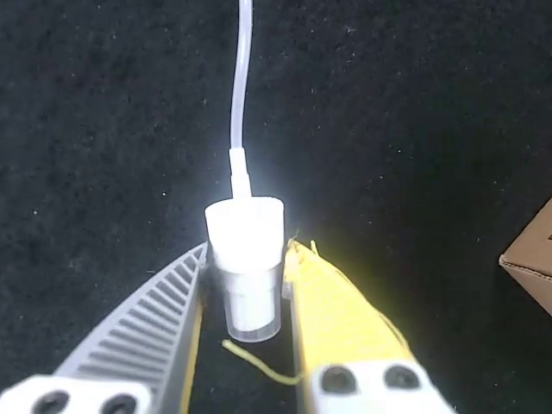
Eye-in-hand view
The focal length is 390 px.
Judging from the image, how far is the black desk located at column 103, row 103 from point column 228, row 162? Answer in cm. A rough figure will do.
5 cm
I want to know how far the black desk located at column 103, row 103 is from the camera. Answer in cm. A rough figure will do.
14 cm
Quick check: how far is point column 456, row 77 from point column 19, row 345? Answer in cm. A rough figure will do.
20 cm
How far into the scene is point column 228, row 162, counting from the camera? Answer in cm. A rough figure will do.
15 cm
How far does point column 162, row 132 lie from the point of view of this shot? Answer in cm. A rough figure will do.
15 cm
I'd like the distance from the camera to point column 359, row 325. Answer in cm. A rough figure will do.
9 cm
